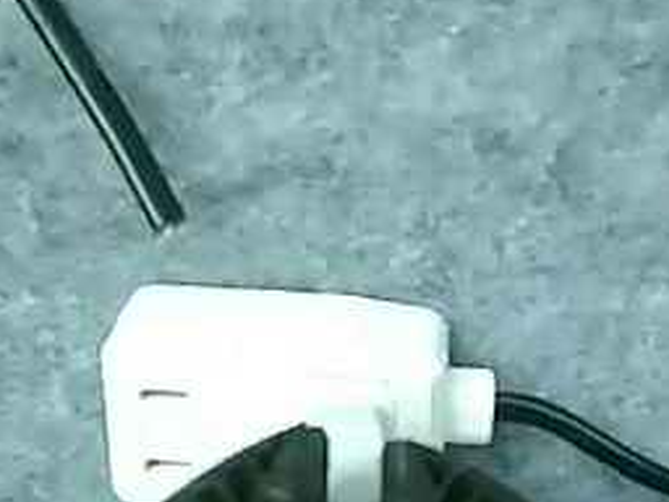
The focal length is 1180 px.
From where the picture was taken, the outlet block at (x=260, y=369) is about 6.4 in away.
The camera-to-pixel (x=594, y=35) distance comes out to 6.3 in.
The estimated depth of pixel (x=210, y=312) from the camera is 6.9 in.
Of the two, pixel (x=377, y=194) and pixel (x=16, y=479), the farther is pixel (x=16, y=479).
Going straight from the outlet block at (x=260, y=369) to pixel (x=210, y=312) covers 0.6 in.
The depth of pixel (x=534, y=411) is 7.1 in.
